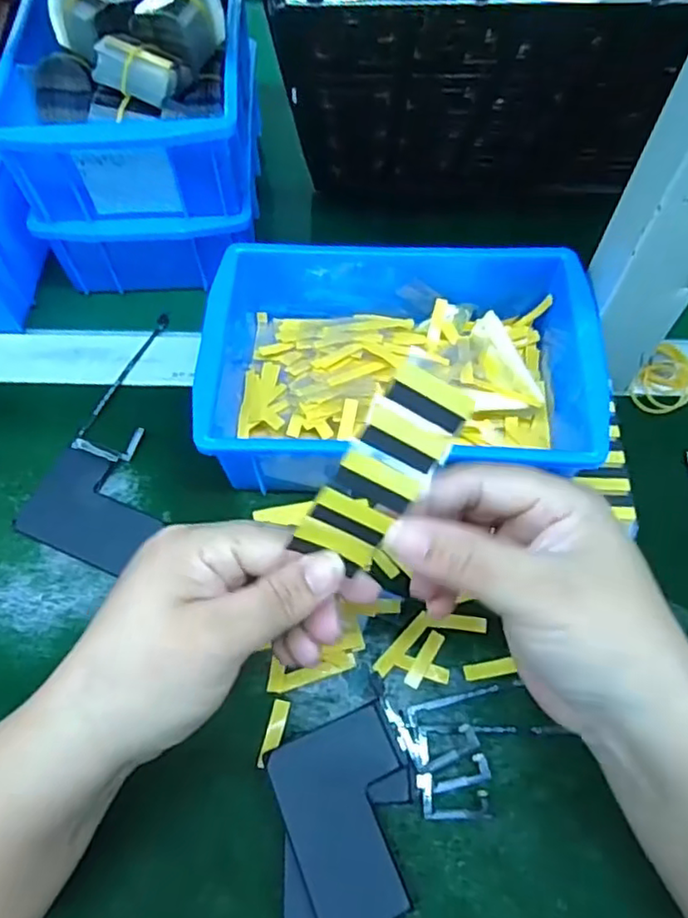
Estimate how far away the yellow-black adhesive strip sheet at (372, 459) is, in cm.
21.8
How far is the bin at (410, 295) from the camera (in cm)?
35.1
